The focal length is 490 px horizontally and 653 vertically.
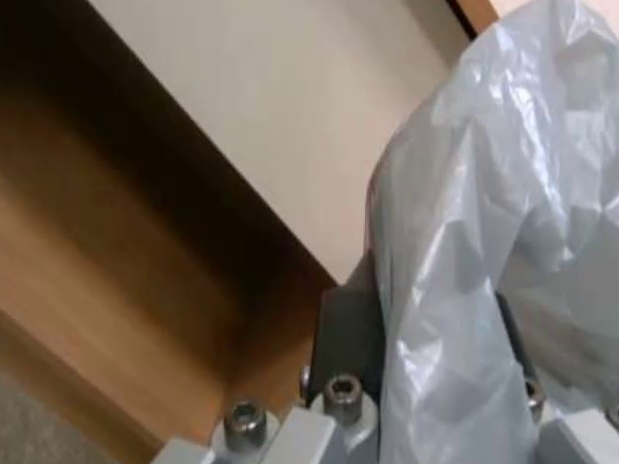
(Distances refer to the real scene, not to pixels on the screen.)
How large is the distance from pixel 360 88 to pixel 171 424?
0.30m

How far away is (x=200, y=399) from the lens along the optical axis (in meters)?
0.48

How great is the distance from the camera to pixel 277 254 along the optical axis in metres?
0.62

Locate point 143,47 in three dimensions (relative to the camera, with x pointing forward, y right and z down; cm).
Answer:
(29.1, -9.4, -7.9)

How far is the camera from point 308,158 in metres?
0.30

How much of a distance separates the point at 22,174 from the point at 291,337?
0.883 feet

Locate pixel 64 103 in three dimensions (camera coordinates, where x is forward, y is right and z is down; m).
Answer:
(0.545, -0.257, -0.101)

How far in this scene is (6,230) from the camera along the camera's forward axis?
0.43 metres

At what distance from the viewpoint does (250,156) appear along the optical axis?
30.7 cm

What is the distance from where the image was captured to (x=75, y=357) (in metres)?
0.42

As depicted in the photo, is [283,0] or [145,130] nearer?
[283,0]

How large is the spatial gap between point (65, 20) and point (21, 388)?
329 millimetres

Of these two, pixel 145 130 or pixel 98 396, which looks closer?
pixel 98 396

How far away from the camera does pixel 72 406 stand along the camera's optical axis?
43.0cm

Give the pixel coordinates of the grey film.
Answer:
(525, 318)

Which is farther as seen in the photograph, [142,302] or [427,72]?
[142,302]

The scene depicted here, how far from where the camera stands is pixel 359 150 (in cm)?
29.4

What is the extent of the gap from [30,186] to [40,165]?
0.03 m
